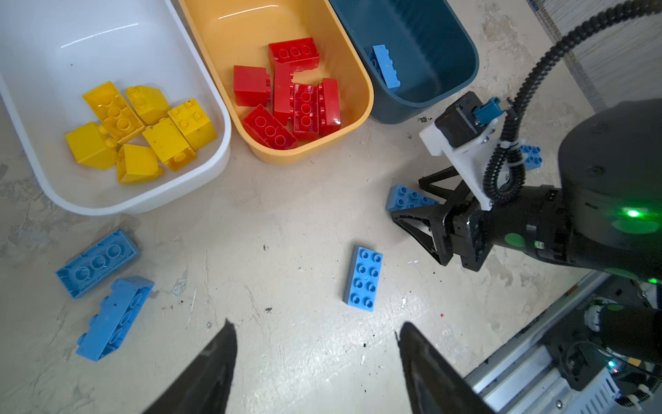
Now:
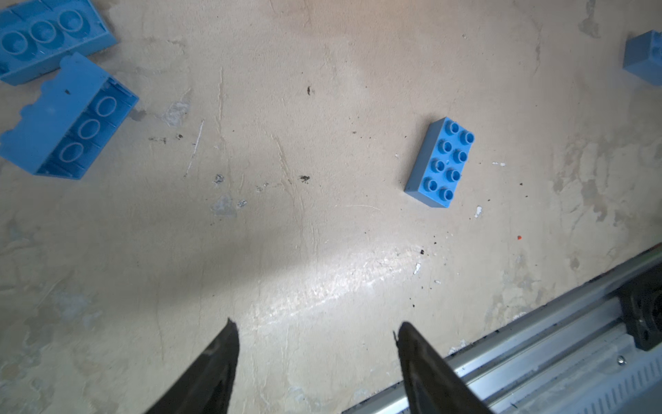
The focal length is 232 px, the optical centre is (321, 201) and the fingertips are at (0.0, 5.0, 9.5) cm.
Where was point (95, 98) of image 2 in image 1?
[132, 299]
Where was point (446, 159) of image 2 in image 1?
[365, 276]
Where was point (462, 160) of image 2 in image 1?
[375, 275]
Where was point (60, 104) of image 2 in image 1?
[112, 313]
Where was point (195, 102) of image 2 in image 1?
[190, 276]
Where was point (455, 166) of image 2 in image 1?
[372, 280]
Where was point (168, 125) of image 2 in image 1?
[173, 296]
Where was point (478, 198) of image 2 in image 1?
[401, 292]
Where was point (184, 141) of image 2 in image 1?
[184, 304]
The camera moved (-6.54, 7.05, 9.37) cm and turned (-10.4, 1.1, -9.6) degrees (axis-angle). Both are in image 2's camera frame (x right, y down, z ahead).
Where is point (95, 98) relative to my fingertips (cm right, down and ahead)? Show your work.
Match in image 1: (132, 299)
Lens distortion: small, but non-square pixels can throw off triangulation
Estimated depth ≈ 13.2 cm
Right of the camera ≈ -12.9 cm
Down from the camera ≈ -5.5 cm
From the fingertips = (right, down, depth) − fingertips = (-12.9, -5.5, 13.2) − (0.0, 5.0, 9.5) = (-12.9, -10.5, 3.7) cm
Between the fingers? no
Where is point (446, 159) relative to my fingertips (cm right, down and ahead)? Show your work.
Match in image 1: (365, 276)
Lens distortion: small
Without the rotation = (365, 276) rotated by (10.4, -1.1, 9.6) degrees = (350, 237)
Disparity in x = 350 − 446 = -96 px
Pixels from centre = 350 − 321 = 29 px
Depth = (focal length × move right − pixels from centre × move ahead) / disparity = (232 × (-6.54) − 29 × 9.37) / (-96) = (-1517.28 − 271.73) / (-96) = -1789.01 / (-96) = 18.6 cm
Right of the camera ≈ 10.1 cm
Down from the camera ≈ -3.2 cm
From the fingertips = (right, down, depth) − fingertips = (10.1, -3.2, 18.6) − (0.0, 5.0, 9.5) = (10.1, -8.2, 9.1) cm
Between the fingers? no
